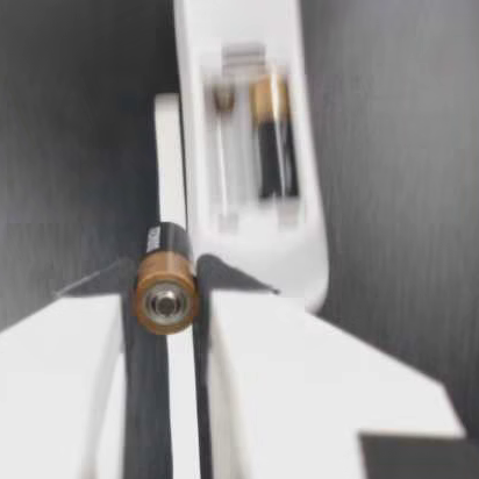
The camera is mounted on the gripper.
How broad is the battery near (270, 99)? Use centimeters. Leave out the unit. 1.2
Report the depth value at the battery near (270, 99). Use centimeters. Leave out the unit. 26.2
